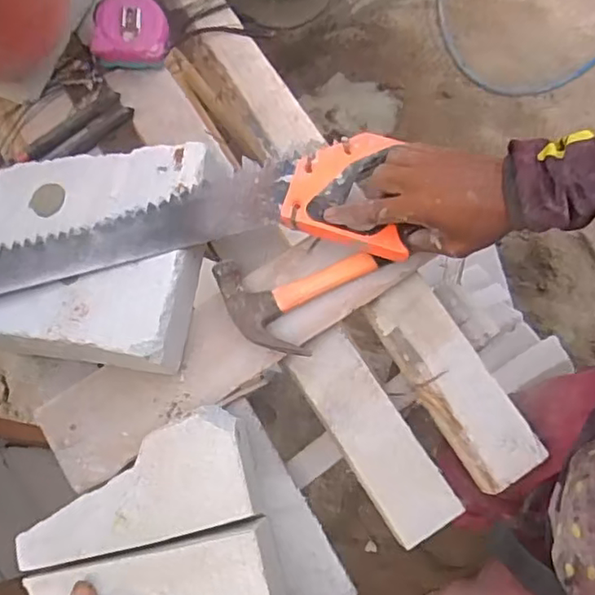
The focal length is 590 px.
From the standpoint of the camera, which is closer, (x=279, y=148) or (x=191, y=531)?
(x=191, y=531)

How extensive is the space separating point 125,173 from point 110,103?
15.4 centimetres

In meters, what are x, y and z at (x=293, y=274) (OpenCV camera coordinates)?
(-0.004, -0.023, 0.600)

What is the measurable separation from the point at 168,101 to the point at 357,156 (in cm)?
25.2

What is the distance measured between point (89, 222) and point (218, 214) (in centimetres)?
12.4

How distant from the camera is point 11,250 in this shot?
53.3 cm

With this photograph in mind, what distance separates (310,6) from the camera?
2.129 meters

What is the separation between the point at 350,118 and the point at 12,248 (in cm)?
197.7

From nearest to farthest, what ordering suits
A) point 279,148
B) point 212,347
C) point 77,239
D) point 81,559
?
point 81,559, point 77,239, point 212,347, point 279,148

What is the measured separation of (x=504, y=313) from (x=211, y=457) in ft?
3.621

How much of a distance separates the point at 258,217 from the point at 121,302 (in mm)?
146

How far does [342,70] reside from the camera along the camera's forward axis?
2.378 m

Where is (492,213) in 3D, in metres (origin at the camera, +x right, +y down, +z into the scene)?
(0.156, -0.067, 0.476)

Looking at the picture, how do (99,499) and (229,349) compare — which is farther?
(229,349)

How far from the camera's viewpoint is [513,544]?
0.563 metres

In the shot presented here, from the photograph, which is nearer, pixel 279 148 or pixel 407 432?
pixel 407 432

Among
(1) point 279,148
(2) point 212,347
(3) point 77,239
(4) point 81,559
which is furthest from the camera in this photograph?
(1) point 279,148

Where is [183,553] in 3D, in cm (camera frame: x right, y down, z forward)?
(-9.3, 20.8, 47.7)

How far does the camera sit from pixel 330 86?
7.698 ft

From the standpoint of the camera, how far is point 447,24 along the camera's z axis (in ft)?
7.782

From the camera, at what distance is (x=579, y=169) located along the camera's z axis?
1.450 ft

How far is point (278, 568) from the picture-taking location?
0.544 meters

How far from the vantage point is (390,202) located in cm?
50.0
